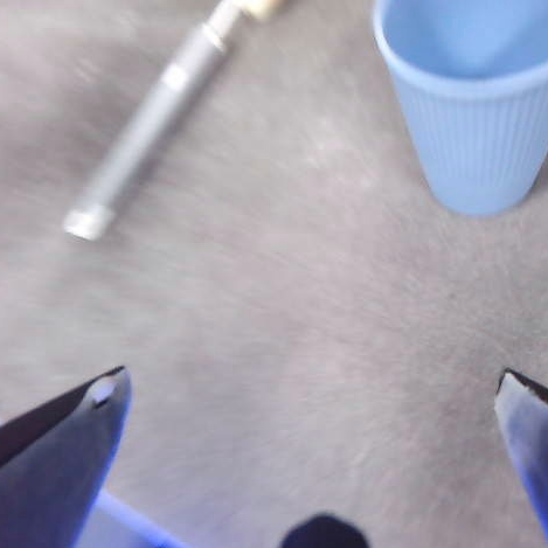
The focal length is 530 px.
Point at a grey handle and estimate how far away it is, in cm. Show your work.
Position in the image: (196, 59)
Edges: (77, 234), (214, 34)
Size in pixels = sqrt((214 - 77)^2 + (234 - 34)^2) = 242 px
Real size ≈ 17.0 cm
Depth = focal length * real size / size in pixels = 530 * 17.0 / 242 = 37.2 cm
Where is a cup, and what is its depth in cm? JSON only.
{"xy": [485, 70], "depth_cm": 26.8}
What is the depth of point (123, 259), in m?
0.332
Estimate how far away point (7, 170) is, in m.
0.393
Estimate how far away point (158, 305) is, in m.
0.313
